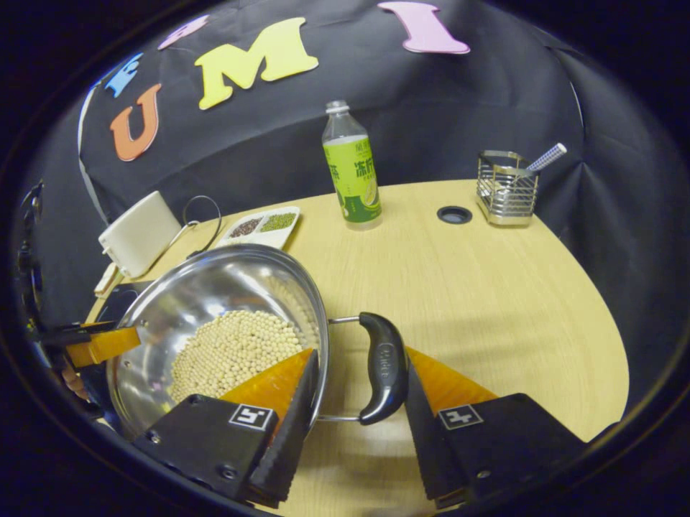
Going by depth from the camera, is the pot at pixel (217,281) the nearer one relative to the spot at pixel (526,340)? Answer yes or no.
no
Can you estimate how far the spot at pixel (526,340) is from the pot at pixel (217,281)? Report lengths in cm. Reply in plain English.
Around 33.1cm, point to point.
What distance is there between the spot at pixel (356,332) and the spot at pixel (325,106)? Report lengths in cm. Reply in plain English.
approx 55.8cm
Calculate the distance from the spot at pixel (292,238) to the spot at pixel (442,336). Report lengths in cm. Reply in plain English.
That's roughly 28.5cm.
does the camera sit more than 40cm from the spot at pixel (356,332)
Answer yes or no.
no
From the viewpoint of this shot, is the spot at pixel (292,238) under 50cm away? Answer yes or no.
yes
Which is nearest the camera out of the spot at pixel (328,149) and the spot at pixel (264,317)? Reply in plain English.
The spot at pixel (264,317) is nearer the lens.
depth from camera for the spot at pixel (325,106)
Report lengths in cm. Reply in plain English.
Around 44.6cm.
